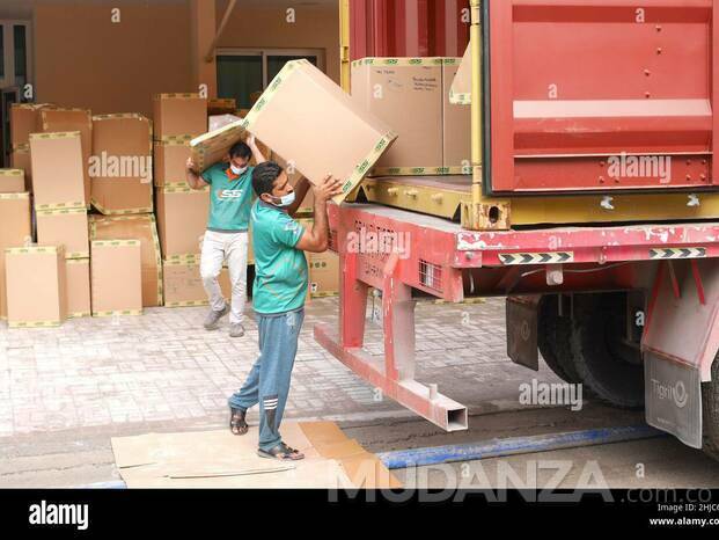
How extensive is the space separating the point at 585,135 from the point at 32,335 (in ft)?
22.0

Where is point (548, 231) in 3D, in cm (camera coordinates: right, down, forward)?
(87, -18, 509)

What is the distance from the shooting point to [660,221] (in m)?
5.40

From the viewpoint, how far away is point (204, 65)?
42.4 feet

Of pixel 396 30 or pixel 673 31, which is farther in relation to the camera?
pixel 396 30

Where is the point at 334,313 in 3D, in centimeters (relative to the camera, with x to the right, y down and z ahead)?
(-26, 44, 1132)

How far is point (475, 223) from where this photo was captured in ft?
16.8

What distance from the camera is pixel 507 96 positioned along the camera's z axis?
16.4 feet

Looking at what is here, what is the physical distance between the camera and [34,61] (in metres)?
15.7

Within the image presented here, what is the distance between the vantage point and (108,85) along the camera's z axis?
15898 millimetres

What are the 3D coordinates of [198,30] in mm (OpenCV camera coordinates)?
(-1891, -2809, 13023)

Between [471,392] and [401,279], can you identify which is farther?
[471,392]

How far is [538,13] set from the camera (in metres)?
5.05

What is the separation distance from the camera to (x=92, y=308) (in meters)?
11.2

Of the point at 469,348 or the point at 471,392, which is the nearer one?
the point at 471,392

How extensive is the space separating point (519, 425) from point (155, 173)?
20.3 feet

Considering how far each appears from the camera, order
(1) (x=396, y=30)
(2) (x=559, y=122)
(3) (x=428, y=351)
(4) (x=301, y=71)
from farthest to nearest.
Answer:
(3) (x=428, y=351) > (1) (x=396, y=30) > (4) (x=301, y=71) > (2) (x=559, y=122)

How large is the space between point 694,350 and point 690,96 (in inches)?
48.5

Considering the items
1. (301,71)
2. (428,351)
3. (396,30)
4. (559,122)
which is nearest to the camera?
(559,122)

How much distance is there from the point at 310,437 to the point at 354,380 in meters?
1.68

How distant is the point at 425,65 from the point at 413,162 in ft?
1.95

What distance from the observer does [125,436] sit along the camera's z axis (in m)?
6.93

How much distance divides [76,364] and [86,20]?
8019 mm
